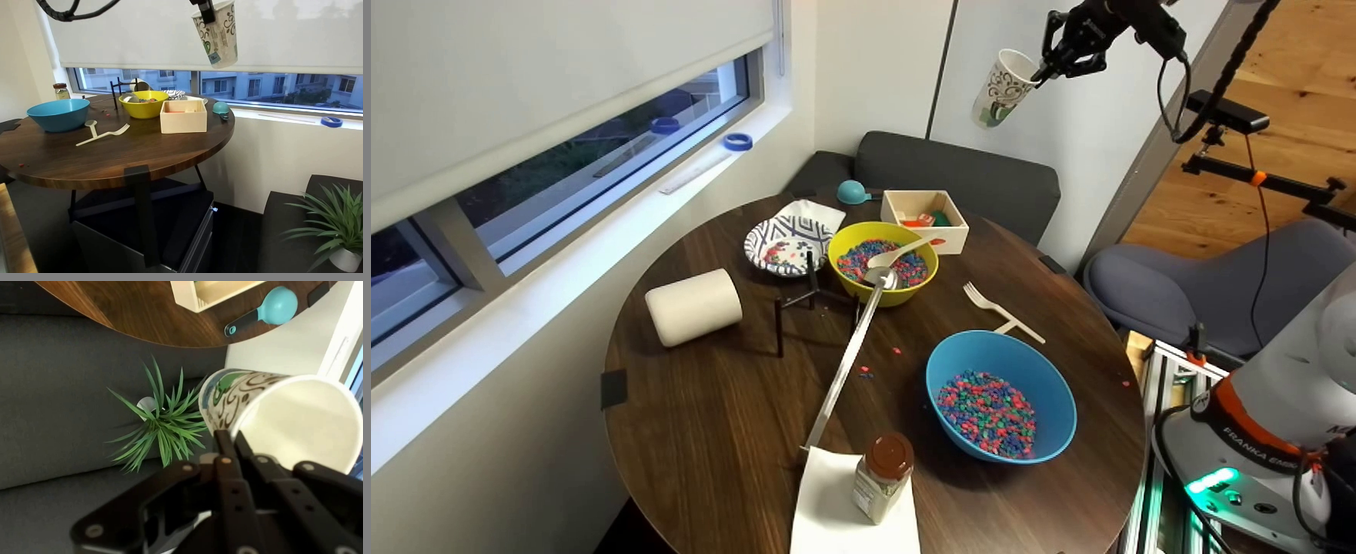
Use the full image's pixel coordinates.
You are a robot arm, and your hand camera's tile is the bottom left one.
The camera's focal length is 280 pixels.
what's the real distance the table at (145, 313) to the paper cup at (291, 418)
Use meters.
Answer: 0.265
Is the surface at (127, 472) at a shallower depth than the paper cup at (291, 418)?
Answer: no
Could you check which is nearer to the camera, the table at (145, 313) or the surface at (91, 400)?
Answer: table at (145, 313)
How far back from the lens is the surface at (120, 340) in meters?
Answer: 1.071
I want to know how far the surface at (43, 514) is from the surface at (194, 405). Use meters.
Answer: 0.786
Let me know the depth of the surface at (322, 358). Use meters.
Answer: 0.701
Depth reading at the surface at (194, 405) in meters?
Answer: 1.185
The surface at (120, 340) to the surface at (305, 451), how far in meters?
Answer: 0.981
